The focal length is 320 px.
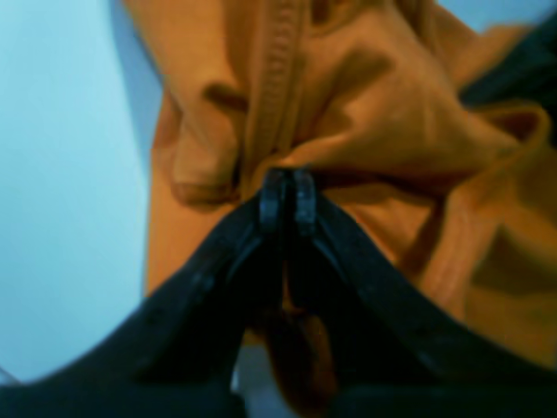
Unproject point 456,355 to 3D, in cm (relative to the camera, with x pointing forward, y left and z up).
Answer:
(4.9, -2.9, -2.3)

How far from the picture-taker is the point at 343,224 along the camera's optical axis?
0.084 m

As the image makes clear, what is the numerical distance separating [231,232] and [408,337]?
0.049 m

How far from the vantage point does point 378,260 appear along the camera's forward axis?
71mm

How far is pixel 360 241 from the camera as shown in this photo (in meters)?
0.077

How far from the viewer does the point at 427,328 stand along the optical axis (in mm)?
54

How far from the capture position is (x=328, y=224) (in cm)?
8.3

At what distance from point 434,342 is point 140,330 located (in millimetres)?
52

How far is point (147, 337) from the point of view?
0.185ft

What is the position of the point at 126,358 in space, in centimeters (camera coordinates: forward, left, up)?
(5.2, 2.5, -2.5)

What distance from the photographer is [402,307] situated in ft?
0.194

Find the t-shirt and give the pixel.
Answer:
[374,144]

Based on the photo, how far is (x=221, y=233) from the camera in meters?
0.084
